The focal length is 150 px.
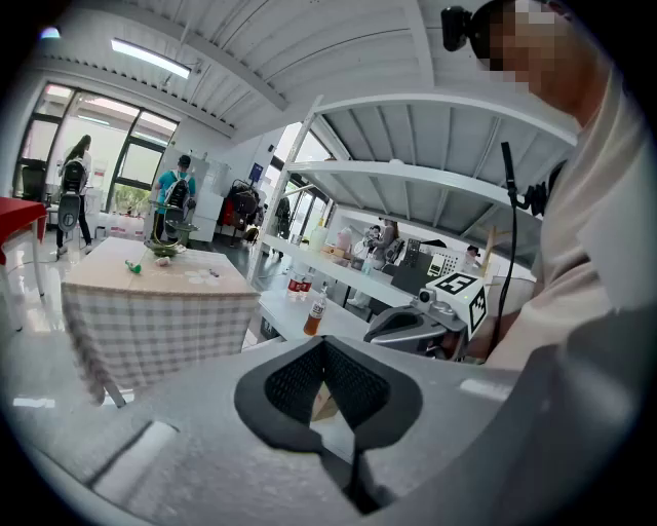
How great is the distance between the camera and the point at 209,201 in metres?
2.596

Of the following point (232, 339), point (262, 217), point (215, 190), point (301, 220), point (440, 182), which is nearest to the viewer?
point (440, 182)

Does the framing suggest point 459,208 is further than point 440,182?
Yes

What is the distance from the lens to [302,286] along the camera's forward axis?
3.452 feet

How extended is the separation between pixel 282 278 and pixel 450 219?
2411 mm

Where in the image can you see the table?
(154, 299)

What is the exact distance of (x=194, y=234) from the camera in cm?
262.2

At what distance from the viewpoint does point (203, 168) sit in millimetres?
2324

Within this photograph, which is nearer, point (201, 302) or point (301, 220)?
point (201, 302)

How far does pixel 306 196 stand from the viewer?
562.4 centimetres

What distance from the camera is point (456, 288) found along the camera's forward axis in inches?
7.00

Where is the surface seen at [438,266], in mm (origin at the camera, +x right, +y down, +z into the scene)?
(425, 21, 511)

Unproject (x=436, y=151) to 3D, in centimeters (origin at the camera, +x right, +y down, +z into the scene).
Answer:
(68.6, -67.8, 72.3)

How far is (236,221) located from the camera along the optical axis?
306.7 cm

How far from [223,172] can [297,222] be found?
3277 millimetres

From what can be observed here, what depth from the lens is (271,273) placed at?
259.2 centimetres

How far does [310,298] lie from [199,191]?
10.395ft

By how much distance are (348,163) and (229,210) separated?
3.409m
